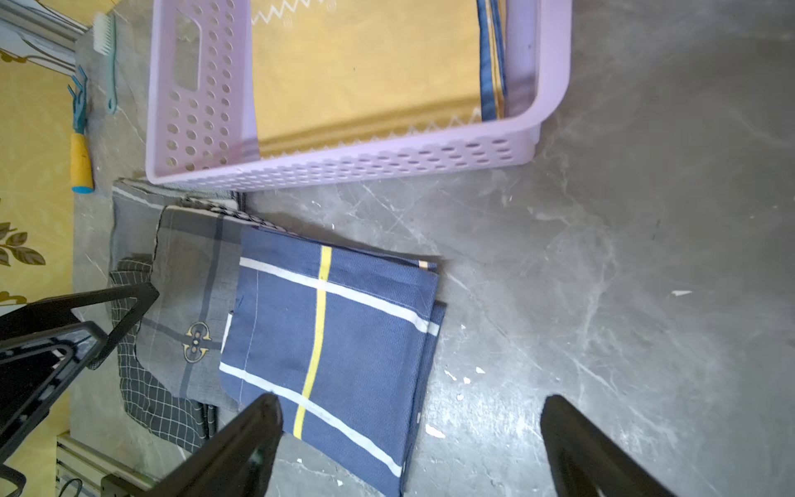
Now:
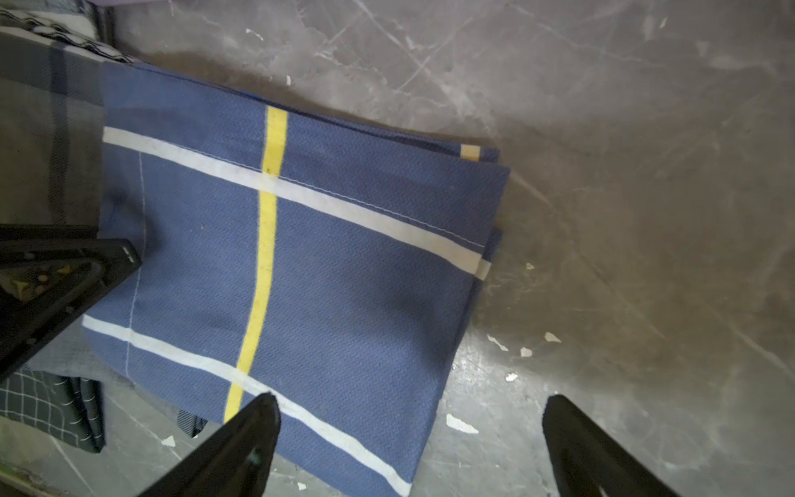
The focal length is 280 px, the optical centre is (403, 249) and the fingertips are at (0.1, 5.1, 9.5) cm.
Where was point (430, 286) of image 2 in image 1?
[406, 339]
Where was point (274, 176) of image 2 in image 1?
[325, 280]
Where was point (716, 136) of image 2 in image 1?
[545, 253]
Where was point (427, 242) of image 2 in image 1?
[403, 314]
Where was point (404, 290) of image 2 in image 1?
[393, 343]
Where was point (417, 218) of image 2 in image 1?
[398, 300]
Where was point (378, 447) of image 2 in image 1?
[382, 443]
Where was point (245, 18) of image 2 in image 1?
[312, 195]
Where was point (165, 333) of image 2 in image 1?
[263, 373]
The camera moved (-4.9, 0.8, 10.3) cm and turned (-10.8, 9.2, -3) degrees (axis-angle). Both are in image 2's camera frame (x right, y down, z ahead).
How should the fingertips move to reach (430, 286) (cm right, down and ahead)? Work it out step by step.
Same point in image 1: (406, 339)
Lens distortion: small
Corrected for the turn = (406, 339) rotated by (10.8, -9.2, 3) degrees = (358, 283)
Disparity in x = 358 - 430 = -72 px
Pixels from centre = 358 - 403 = -45 px
Depth = (focal length * move right - pixels from centre * move ahead) / disparity = (280 * (-4.9) - (-45) * 10.3) / (-72) = (-1372 - (-463.5)) / (-72) = -908.5 / (-72) = 12.6 cm
Right of the camera ~ 1.2 cm
Down from the camera ~ 1.5 cm
From the fingertips = (right, down, depth) - fingertips = (1.2, 1.5, 12.6) - (0.1, 5.1, 9.5) = (1.1, -3.6, 3.1) cm
Between the fingers? no
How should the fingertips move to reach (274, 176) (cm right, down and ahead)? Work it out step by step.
Same point in image 1: (325, 280)
Lens distortion: small, but non-square pixels can throw off triangulation
Depth by eye ~ 13.7 cm
Right of the camera ~ -6.4 cm
Down from the camera ~ -3.3 cm
From the fingertips = (right, down, depth) - fingertips = (-6.4, -3.3, 13.7) - (0.1, 5.1, 9.5) = (-6.5, -8.4, 4.2) cm
Between the fingers? no
